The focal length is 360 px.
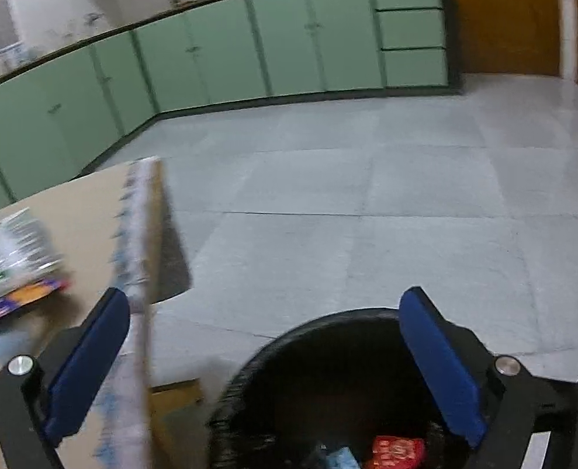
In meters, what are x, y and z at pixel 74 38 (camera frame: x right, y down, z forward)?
(-1.632, -1.462, 2.068)

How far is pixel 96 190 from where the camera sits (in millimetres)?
425

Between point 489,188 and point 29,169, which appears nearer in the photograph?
point 489,188

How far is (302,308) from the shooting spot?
0.87m

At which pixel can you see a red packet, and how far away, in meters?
(396, 457), 0.460 meters

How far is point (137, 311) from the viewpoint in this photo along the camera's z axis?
24.0cm

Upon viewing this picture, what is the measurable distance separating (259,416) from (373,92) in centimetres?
191.3

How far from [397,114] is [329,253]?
3.418 ft

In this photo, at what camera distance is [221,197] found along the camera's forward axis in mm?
1375

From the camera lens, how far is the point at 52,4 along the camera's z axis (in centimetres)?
179.5

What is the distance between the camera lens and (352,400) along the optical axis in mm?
517

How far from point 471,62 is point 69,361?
2.64 meters

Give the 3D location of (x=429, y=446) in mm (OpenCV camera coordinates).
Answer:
(211, 319, 436)

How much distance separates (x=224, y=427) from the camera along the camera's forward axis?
1.177 feet

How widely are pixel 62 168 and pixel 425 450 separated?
207.1 centimetres

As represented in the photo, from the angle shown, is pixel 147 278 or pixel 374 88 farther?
pixel 374 88

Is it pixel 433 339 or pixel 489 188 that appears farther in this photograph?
pixel 489 188

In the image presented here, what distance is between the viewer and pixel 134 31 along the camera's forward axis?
2.05 metres

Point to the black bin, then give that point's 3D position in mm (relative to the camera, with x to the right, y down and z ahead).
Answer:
(265,364), at (-28, 164, 431)
